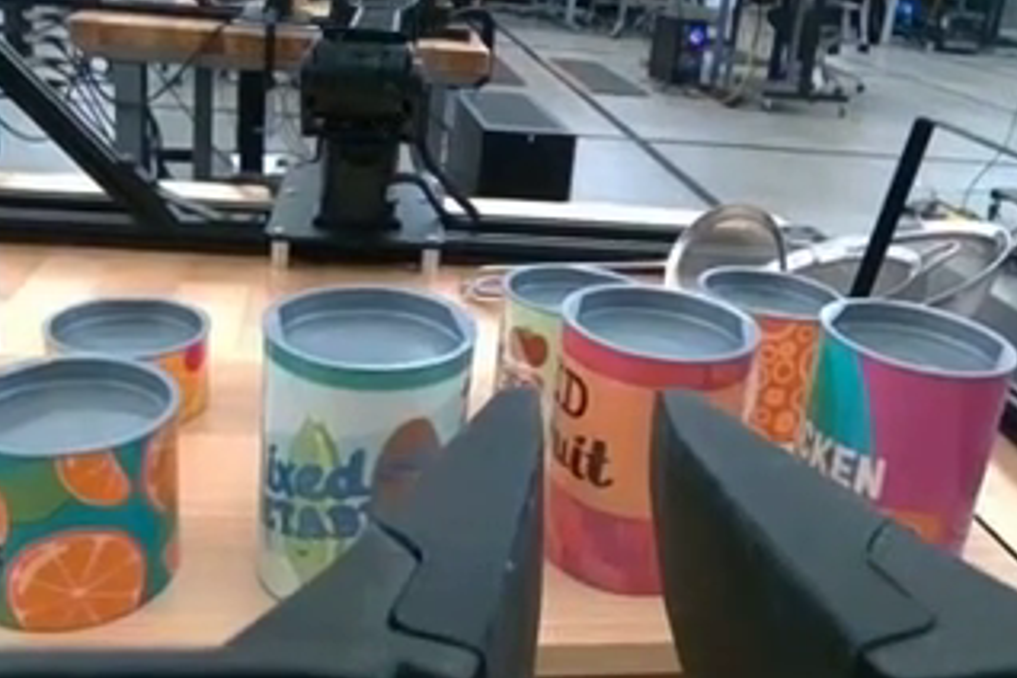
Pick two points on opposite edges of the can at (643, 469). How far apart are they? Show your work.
True span ≈ 10.4 cm
Edge pixels: (628, 594), (666, 289)
Span in the image = √((666 − 628)² + (594 − 289)²) = 307 px
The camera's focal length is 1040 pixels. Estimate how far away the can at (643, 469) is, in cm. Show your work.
Depth = focal length × true span ÷ span in the image = 1040 × 10.4 ÷ 307 = 35.2 cm
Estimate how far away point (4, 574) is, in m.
0.288
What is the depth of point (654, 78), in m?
4.514
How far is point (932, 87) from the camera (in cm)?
425.2
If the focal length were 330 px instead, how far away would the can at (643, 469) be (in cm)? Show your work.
Depth = focal length × true span ÷ span in the image = 330 × 10.4 ÷ 307 = 11.2 cm
